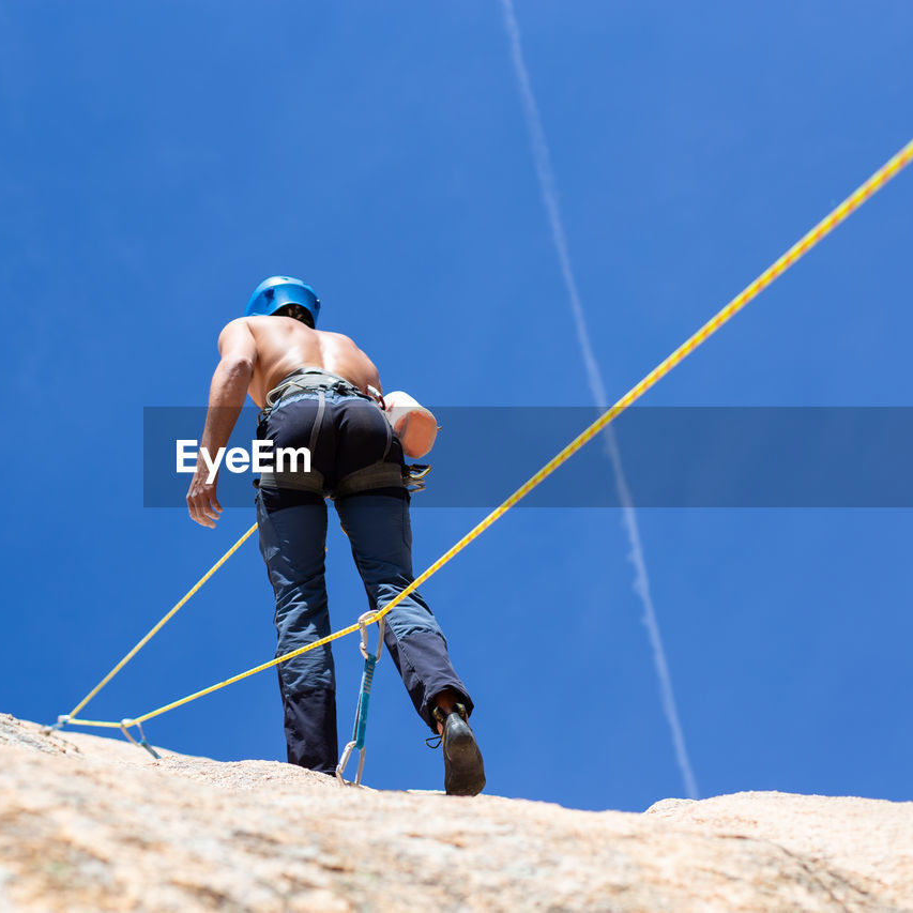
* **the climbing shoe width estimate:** 0.10 meters.
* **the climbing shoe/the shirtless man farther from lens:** The shirtless man.
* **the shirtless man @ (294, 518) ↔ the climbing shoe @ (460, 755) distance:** 0.93 meters.
